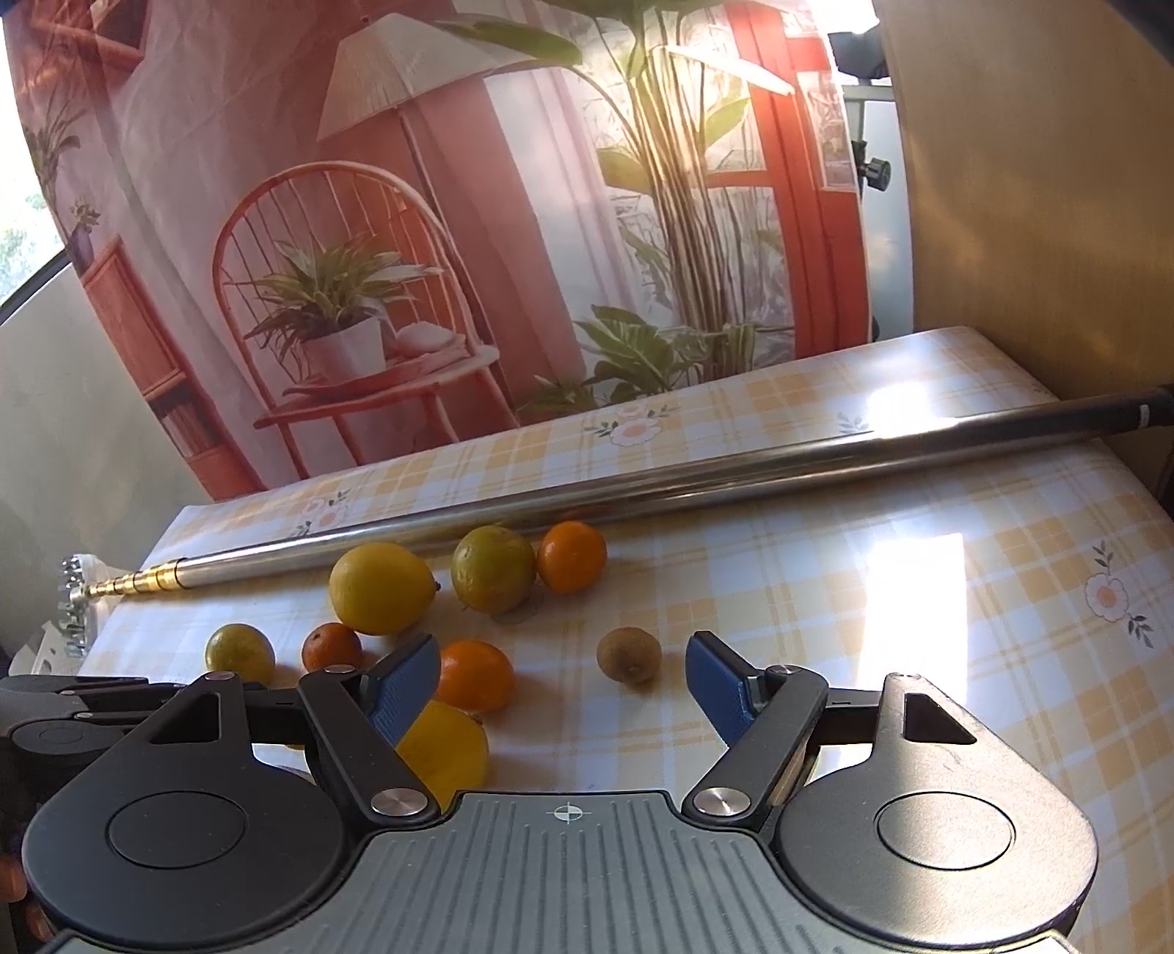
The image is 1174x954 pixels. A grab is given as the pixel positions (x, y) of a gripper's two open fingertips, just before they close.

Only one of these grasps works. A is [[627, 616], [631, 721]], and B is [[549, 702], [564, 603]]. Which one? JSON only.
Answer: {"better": "A", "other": "misses"}

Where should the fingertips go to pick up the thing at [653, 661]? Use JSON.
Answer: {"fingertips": [[581, 710], [677, 619]]}

